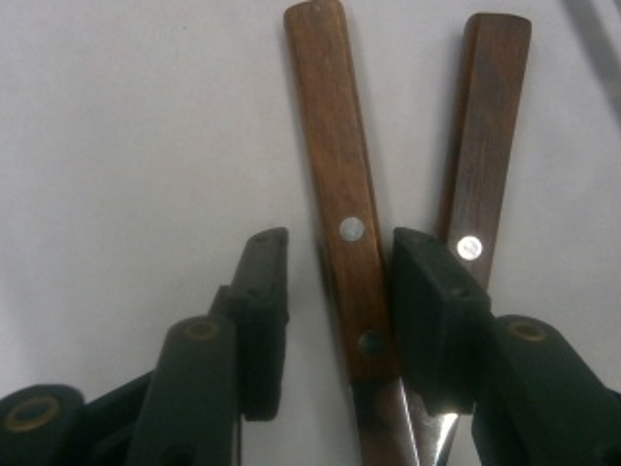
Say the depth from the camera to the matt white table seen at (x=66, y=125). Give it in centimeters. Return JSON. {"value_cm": 11.8}
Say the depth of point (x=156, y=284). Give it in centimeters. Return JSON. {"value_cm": 11.5}
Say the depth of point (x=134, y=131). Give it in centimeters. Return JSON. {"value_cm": 11.8}
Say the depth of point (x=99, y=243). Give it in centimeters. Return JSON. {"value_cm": 11.6}
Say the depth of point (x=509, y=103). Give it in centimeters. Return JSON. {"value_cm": 10.5}
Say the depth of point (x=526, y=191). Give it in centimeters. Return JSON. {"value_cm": 11.4}
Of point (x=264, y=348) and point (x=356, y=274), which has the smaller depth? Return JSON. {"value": "point (x=264, y=348)"}
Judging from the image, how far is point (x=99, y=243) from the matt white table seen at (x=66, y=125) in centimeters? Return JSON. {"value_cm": 3.5}
